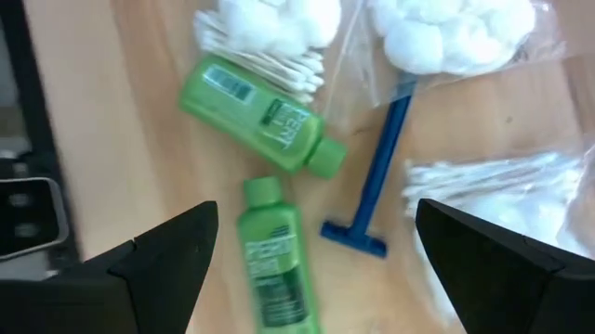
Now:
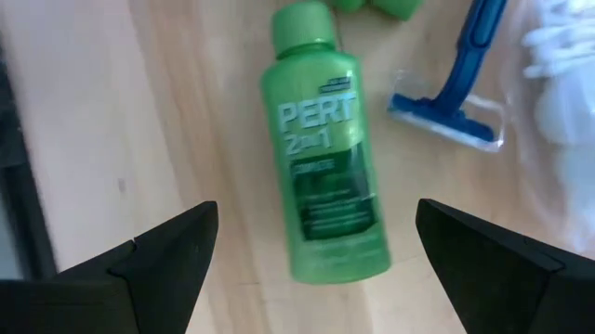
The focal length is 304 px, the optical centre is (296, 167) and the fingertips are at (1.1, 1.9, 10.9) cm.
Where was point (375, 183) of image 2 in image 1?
[308, 288]
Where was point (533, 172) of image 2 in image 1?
[414, 273]
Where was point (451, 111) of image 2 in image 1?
[359, 236]
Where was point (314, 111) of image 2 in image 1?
[267, 248]
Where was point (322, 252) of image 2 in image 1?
out of view
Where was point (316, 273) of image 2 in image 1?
out of view
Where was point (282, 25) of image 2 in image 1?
[249, 191]
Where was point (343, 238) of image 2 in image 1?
[287, 326]
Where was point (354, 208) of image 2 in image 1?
[294, 307]
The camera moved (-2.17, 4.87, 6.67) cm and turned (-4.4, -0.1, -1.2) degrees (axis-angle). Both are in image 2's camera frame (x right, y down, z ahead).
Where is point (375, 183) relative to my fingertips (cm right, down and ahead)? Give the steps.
Match in image 1: (308, 288)
Lens distortion: small
With the camera's turn undone = (308, 288) rotated by (4.4, 0.1, 1.2) degrees = (306, 262)
Disparity in y = 262 - 183 = 79 px
Pixels from centre = 262 - 167 = 95 px
Depth = (focal length * move down - pixels from centre * move ahead) / disparity = (304 * 4.87 - 95 * 6.67) / 79 = (1480.48 - 633.65) / 79 = 846.83 / 79 = 10.7 cm
Right of the camera = (x - centre x) * depth / focal length = (375 - 296) * 10.7 / 304 = 2.8 cm
Down from the camera = (y - centre y) * depth / focal length = (183 - 167) * 10.7 / 304 = 0.6 cm
Offset = (right, down, depth) - fingertips = (2.8, 0.6, 10.7) - (1.1, 1.9, 10.9) = (1.7, -1.3, -0.2) cm
Between the fingers? maybe
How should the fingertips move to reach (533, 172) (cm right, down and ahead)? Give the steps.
Match in image 1: (414, 273)
Lens distortion: small
With the camera's turn undone = (414, 273) rotated by (4.4, 0.1, 1.2) degrees = (410, 250)
Disparity in x = 410 - 533 = -123 px
Pixels from centre = 410 - 296 = 114 px
Depth = (focal length * move right - pixels from centre * move ahead) / disparity = (304 * (-2.17) - 114 * 6.67) / (-123) = (-659.68 - 760.38) / (-123) = -1420.06 / (-123) = 11.5 cm
Right of the camera = (x - centre x) * depth / focal length = (533 - 296) * 11.5 / 304 = 9.0 cm
Down from the camera = (y - centre y) * depth / focal length = (172 - 167) * 11.5 / 304 = 0.2 cm
Offset = (right, down, depth) - fingertips = (9.0, 0.2, 11.5) - (1.1, 1.9, 10.9) = (7.9, -1.7, 0.6) cm
Between the fingers? no
